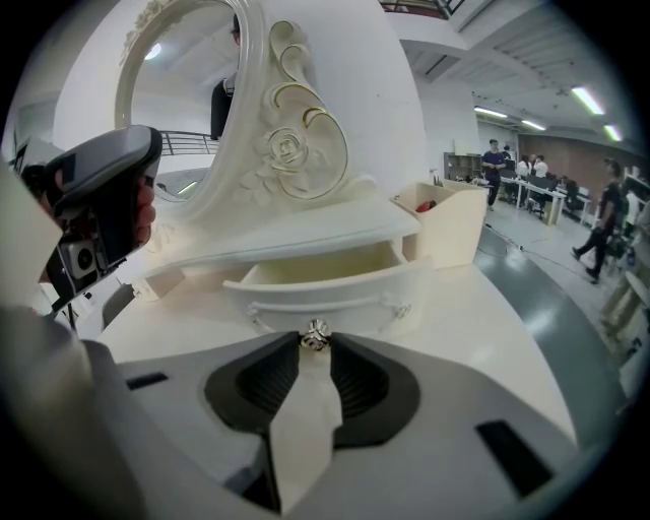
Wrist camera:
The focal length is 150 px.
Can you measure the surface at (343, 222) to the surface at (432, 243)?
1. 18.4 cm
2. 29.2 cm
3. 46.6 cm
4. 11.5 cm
4.
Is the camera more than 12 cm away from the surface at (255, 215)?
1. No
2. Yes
2.
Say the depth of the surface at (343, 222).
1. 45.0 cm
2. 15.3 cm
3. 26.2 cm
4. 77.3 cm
2.
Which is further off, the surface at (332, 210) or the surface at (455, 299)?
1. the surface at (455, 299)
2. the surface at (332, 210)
2.
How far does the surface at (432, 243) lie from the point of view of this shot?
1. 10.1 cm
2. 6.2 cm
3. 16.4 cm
3.
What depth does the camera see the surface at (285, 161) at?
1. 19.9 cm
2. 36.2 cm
1.
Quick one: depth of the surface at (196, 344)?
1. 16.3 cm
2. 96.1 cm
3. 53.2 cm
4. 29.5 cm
1.
